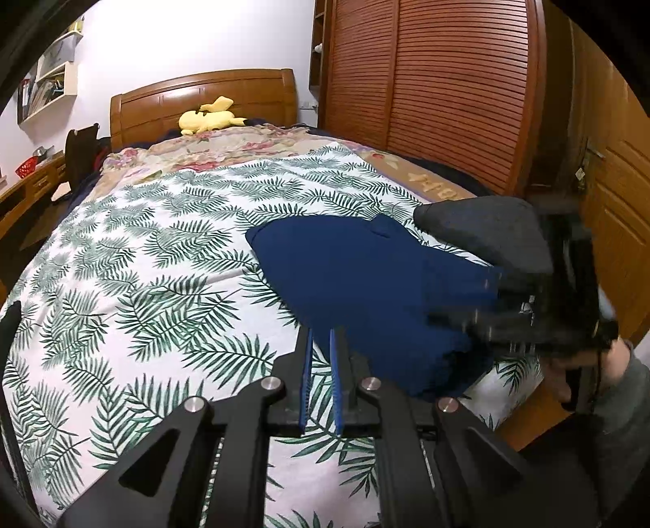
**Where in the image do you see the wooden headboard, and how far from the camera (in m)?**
(203, 94), 1.31 m

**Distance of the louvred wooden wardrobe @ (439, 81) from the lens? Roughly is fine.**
0.69 m

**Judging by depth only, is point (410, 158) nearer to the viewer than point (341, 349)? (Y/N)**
N

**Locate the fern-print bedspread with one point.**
(154, 276)

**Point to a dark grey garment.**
(488, 232)

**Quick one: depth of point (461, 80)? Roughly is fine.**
0.61 m

